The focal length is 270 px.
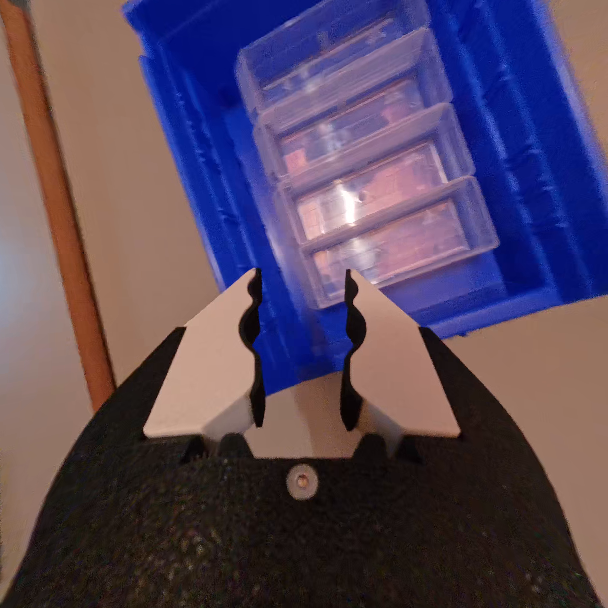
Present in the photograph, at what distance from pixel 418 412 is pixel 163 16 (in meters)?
0.287

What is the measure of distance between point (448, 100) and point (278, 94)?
15.2 centimetres

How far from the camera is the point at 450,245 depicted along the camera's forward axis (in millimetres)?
236

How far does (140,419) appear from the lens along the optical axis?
2.56 inches

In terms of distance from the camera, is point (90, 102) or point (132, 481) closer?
point (132, 481)

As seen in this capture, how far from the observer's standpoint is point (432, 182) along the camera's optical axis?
232 mm

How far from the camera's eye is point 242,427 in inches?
2.89

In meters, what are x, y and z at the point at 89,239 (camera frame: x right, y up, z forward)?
(-0.260, 0.079, 0.323)

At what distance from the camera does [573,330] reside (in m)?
0.222

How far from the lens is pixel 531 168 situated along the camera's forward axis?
16.1 cm

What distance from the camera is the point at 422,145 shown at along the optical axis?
0.231 meters

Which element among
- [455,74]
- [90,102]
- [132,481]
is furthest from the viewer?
[90,102]

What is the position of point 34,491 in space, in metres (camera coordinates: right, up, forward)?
(-0.347, -0.241, 0.348)

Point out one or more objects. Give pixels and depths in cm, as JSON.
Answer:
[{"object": "blue bin", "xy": [180, 119], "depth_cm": 19.2}]

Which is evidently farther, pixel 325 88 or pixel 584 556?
pixel 584 556

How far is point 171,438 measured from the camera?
0.202 ft

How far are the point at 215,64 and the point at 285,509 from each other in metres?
0.310

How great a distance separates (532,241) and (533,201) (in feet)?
0.091
